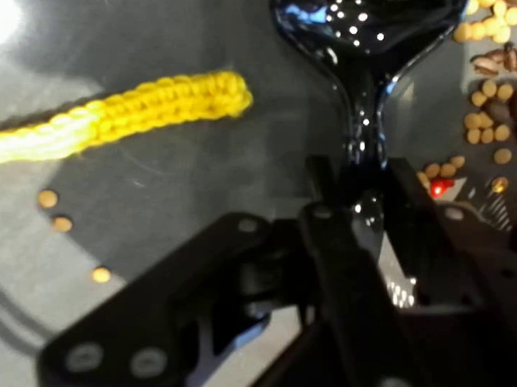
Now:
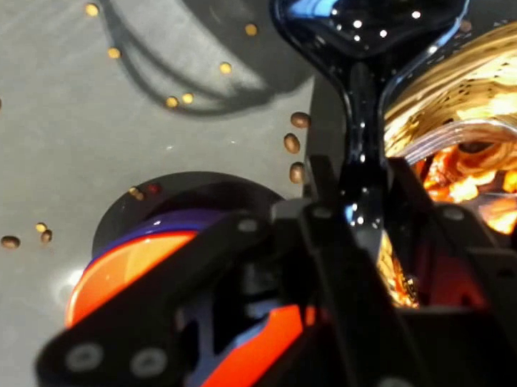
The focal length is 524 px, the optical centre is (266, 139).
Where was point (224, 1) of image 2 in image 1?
[248, 181]
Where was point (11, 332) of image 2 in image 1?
out of view
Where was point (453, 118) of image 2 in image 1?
out of view
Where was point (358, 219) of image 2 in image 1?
moved
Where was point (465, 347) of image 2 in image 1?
on the gripper
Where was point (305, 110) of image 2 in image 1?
hidden
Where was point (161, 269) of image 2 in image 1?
on the gripper
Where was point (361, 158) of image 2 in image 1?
moved
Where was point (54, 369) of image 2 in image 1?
on the gripper
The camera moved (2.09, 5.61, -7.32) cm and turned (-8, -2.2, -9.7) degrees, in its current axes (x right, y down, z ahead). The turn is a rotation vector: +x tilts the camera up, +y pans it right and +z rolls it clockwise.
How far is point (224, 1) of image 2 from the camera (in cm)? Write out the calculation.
Match in image 1: (248, 181)
Lens distortion: small
With the camera's turn undone = (248, 181) rotated by (8, 2.2, 9.7) degrees = (267, 106)
Shift in y = 106 - 1 = 105 px
Pixels from centre = 106 - 139 = -33 px
Depth = (focal length × move down - pixels from centre × move ahead) / shift = (524 × 5.61 - (-33) × (-7.32)) / 105 = (2939.64 - 241.56) / 105 = 2698.08 / 105 = 25.7 cm
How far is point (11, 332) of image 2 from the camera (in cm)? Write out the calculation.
Match in image 1: out of view, so can't triangulate
Depth by eye ≈ 36.1 cm
